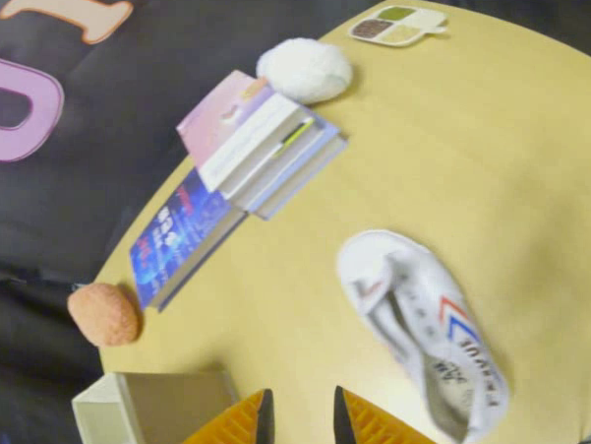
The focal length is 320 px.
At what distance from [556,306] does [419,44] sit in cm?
46.3

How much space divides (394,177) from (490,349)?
9.41 inches

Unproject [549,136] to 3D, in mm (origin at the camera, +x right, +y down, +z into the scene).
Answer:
(281, -129, 270)

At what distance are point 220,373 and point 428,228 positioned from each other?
0.324 meters

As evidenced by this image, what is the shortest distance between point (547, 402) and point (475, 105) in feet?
1.257

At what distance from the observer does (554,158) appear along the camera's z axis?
262 millimetres

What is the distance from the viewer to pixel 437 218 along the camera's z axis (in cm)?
31.9

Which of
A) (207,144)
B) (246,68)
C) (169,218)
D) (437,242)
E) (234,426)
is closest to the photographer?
(234,426)

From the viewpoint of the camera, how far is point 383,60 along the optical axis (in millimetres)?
447

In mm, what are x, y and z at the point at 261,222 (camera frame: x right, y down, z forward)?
(-49, -1, 456)

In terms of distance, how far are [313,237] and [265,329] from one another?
14.7 cm

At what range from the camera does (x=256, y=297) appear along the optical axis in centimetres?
41.5

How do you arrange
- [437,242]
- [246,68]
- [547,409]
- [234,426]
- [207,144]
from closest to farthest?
1. [234,426]
2. [547,409]
3. [437,242]
4. [207,144]
5. [246,68]

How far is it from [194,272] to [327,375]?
0.946 ft

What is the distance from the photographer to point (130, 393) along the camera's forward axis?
24.1 centimetres

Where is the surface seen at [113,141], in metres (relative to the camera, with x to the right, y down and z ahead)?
(-0.415, -0.231, 0.644)

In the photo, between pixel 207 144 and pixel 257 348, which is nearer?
pixel 257 348

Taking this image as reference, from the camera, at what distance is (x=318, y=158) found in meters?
0.417

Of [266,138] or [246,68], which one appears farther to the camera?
[246,68]

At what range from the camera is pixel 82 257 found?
799 millimetres

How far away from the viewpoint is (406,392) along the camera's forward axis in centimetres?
26.2

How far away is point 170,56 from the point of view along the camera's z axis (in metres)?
0.552

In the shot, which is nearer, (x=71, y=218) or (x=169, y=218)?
(x=169, y=218)
